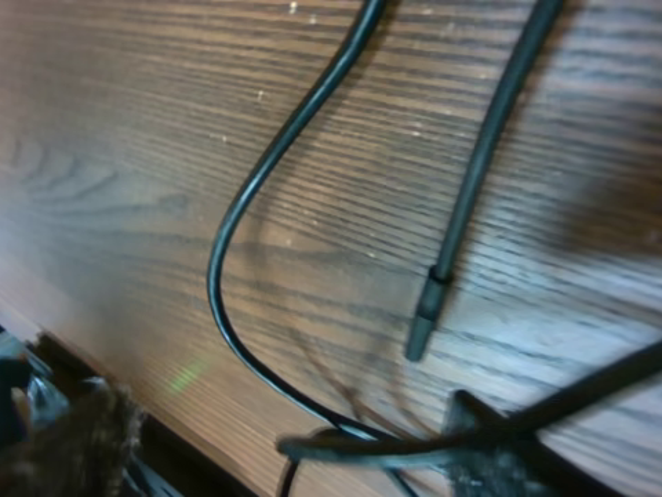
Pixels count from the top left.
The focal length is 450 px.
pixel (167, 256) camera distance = 20.7 centimeters
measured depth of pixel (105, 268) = 25.2 centimeters
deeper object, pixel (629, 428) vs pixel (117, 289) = Pixel (117, 289)
